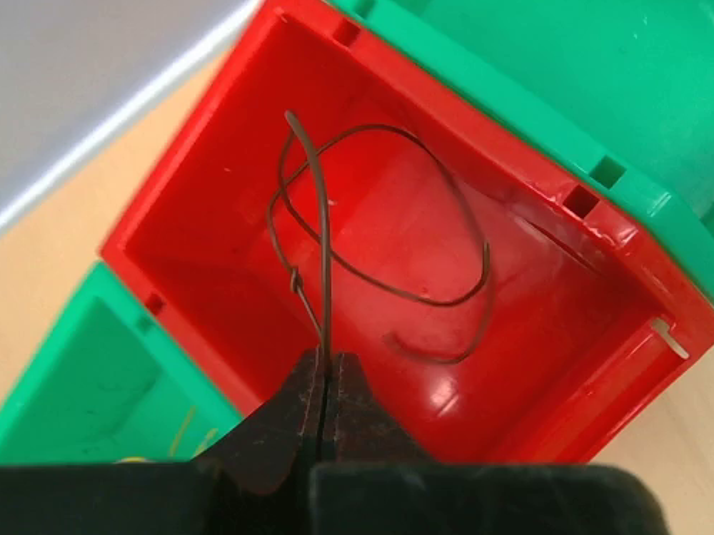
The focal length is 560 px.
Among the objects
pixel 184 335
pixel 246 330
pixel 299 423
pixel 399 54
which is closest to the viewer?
pixel 299 423

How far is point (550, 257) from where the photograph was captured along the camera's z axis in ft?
0.715

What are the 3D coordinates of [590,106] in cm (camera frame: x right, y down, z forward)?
(9.0, -6.2, 21.8)

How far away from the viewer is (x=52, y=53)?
0.261 metres

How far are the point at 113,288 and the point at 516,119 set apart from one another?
0.482 feet

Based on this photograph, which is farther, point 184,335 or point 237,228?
point 237,228

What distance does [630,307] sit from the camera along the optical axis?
0.188 m

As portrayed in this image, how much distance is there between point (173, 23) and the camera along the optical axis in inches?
10.90

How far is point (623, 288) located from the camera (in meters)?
0.190

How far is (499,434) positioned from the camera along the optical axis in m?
0.218

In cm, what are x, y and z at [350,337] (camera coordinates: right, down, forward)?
(-0.3, 3.1, 24.6)

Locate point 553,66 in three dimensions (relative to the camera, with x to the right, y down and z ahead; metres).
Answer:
(0.077, -0.079, 0.224)

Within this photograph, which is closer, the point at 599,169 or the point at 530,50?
the point at 599,169

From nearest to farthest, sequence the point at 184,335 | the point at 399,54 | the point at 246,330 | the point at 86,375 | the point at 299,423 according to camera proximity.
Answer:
the point at 299,423
the point at 399,54
the point at 184,335
the point at 246,330
the point at 86,375

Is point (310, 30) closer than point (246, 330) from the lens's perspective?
Yes

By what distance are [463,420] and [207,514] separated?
202 mm

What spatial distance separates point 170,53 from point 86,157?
0.258 ft

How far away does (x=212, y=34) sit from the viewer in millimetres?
288

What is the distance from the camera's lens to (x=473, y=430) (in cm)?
22.5

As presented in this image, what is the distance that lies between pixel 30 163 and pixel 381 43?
0.244 metres

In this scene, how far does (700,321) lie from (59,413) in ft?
0.811

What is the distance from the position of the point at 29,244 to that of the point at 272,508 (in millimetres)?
343

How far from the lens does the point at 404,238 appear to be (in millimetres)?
241
